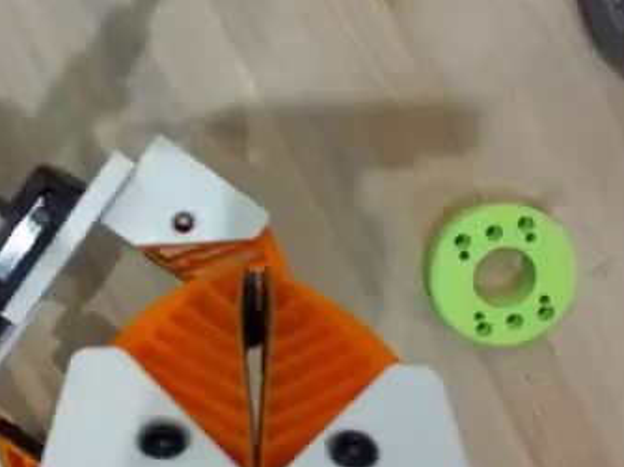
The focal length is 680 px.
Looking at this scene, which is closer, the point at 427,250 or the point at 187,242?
the point at 187,242

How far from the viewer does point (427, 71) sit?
0.42 meters

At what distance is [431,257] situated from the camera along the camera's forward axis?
0.43 metres

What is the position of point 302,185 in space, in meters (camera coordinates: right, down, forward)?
(-0.007, -0.030, 0.428)

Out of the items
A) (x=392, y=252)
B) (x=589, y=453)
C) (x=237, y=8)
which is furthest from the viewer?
(x=589, y=453)

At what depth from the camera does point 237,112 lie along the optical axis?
1.371 ft

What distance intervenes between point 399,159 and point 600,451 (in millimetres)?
240

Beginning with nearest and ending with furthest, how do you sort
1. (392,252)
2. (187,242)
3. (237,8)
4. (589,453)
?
(187,242) < (237,8) < (392,252) < (589,453)

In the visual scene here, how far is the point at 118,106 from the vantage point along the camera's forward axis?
412mm

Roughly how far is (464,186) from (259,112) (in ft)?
0.44

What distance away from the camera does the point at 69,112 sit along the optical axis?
0.41 metres

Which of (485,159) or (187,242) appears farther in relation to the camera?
(485,159)

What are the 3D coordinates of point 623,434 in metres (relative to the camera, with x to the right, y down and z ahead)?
(0.205, 0.134, 0.469)

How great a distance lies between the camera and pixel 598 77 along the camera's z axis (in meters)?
0.43

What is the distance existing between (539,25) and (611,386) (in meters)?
0.23

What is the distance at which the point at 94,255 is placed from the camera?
42.6 centimetres

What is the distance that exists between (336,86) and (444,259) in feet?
0.41

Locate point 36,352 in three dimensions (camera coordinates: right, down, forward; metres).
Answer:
(-0.183, 0.079, 0.434)

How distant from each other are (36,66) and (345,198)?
0.21 metres

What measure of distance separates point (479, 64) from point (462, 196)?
7.9 cm

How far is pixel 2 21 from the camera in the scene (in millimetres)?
400

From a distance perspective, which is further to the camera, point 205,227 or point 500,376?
point 500,376

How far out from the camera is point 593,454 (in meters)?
0.47
